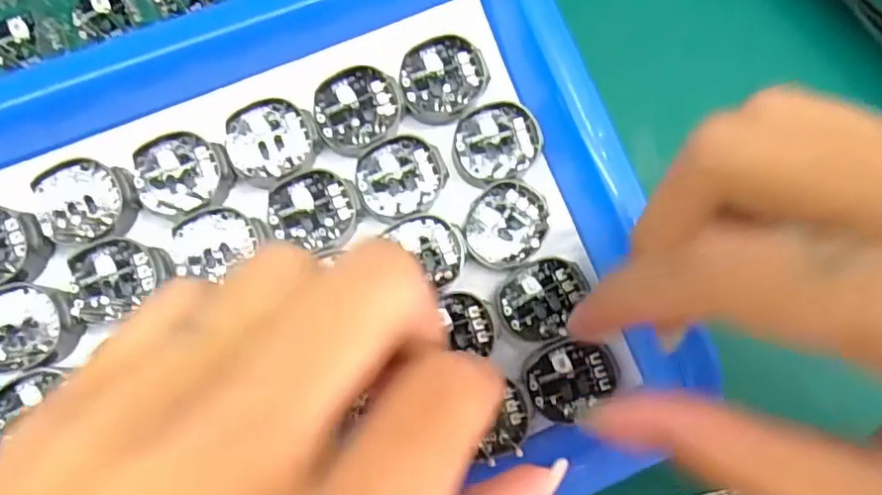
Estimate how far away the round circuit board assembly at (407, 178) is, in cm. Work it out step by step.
Endpoints: (358, 192), (443, 162)
Real size ≈ 2.9 cm
Size in the image = √((443 - 358)² + (192 - 162)²) = 90 px
Focal length ≈ 640 px
Distance = focal length × real size / size in the image = 640 × 2.9 / 90 = 20.6 cm
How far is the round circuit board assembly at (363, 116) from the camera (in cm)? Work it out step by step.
Endpoints: (358, 66), (358, 155)
Real size ≈ 2.9 cm
Size in the image = 155 - 66 = 89 px
Distance = focal length × real size / size in the image = 640 × 2.9 / 89 = 20.9 cm
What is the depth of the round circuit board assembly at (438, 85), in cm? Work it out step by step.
Endpoints: (398, 80), (489, 79)
Real size ≈ 3.0 cm
Size in the image = √((489 - 398)² + (80 - 79)²) = 91 px
Distance = focal length × real size / size in the image = 640 × 3.0 / 91 = 21.1 cm
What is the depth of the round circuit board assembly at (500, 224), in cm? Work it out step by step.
Endpoints: (505, 180), (505, 269)
Real size ≈ 2.9 cm
Size in the image = 269 - 180 = 89 px
Distance = focal length × real size / size in the image = 640 × 2.9 / 89 = 20.9 cm
